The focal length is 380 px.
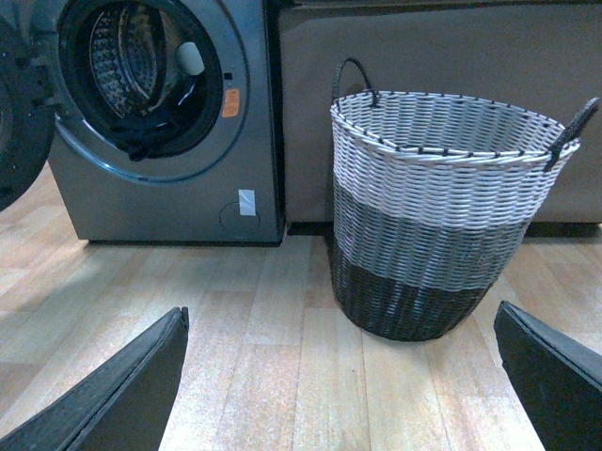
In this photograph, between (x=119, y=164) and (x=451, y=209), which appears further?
(x=119, y=164)

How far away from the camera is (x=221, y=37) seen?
79.6 centimetres

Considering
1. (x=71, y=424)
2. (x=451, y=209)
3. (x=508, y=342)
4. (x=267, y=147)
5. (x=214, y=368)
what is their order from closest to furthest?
(x=71, y=424), (x=508, y=342), (x=451, y=209), (x=214, y=368), (x=267, y=147)

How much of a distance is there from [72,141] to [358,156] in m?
0.779

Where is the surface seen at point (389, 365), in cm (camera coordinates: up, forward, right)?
(-26.9, 73.7, 17.5)

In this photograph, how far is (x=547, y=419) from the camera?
0.277 feet

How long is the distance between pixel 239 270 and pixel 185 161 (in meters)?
0.320

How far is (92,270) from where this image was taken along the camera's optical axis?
3.339 feet

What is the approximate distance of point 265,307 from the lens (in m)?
0.886

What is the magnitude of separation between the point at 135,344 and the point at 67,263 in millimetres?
1145

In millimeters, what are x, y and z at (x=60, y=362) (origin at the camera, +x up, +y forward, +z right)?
(-271, 758, -492)

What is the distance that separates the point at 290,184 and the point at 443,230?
0.523 meters

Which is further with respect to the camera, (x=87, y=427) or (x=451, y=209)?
(x=451, y=209)

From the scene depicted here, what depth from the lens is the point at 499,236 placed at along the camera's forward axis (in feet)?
2.069

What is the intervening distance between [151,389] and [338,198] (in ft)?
2.251

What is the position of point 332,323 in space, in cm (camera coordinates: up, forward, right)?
(-20.9, 83.5, 6.9)

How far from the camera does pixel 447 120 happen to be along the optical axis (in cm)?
87.0

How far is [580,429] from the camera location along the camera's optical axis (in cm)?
7.6

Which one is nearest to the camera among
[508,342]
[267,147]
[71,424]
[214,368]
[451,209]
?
[71,424]

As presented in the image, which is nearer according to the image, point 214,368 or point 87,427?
point 87,427

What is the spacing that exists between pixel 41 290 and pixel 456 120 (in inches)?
43.54

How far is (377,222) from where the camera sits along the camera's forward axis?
2.182 ft

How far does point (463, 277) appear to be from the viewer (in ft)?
2.227
